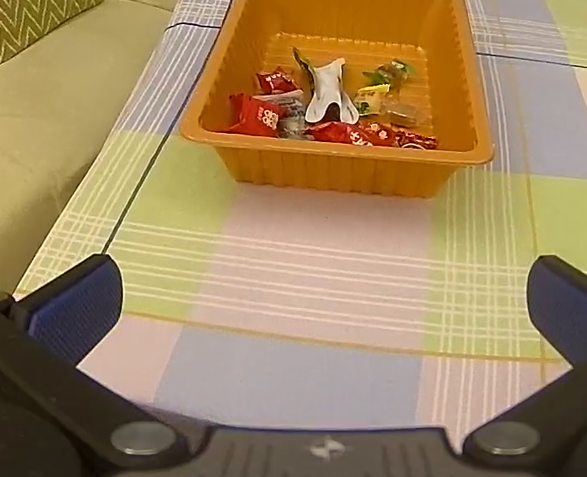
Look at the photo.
Input: How far does the camera sit from the spot at pixel (x=52, y=110)?
Output: 104.2 cm
Input: How far back from the lens is the spot at pixel (x=352, y=314)?
Output: 39.4 cm
Input: The spot at pixel (x=513, y=220) from the spot at pixel (x=485, y=199), distance?
Output: 2.9 cm
Input: whats closer to the camera the spot at pixel (x=485, y=199) or the spot at pixel (x=325, y=46)
Output: the spot at pixel (x=485, y=199)
Input: camera to the spot at pixel (x=513, y=220) distance pls
Output: 44.2 cm
Input: Which one is less deep in the scene, the spot at pixel (x=438, y=218) or the spot at pixel (x=482, y=49)?
Output: the spot at pixel (x=438, y=218)
Input: Can you measure the spot at pixel (x=438, y=218) to the spot at pixel (x=352, y=314)?
Output: 10.6 cm
Input: How far apart are the spot at pixel (x=482, y=49) and the spot at pixel (x=52, y=110) in real space, point to point?
Output: 77.4 cm
